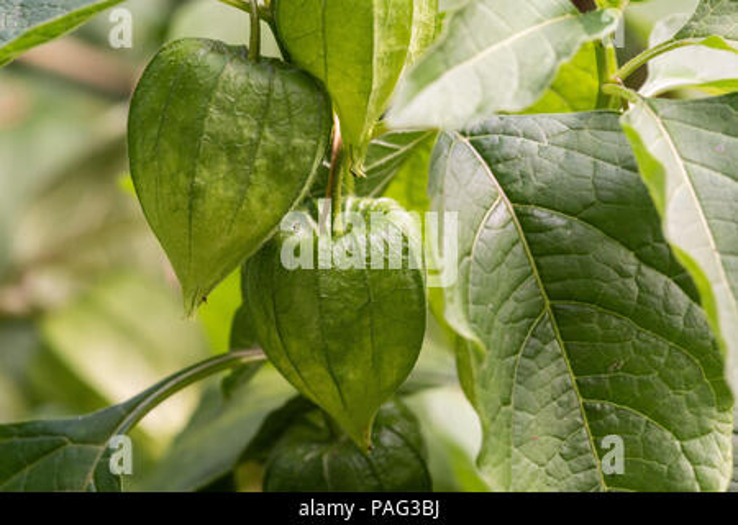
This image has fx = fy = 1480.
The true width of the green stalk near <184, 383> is 0.003m.
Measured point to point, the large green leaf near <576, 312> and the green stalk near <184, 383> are 0.100m apart.
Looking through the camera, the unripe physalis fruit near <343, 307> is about 0.260m away.
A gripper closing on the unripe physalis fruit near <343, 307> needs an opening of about 0.032m.
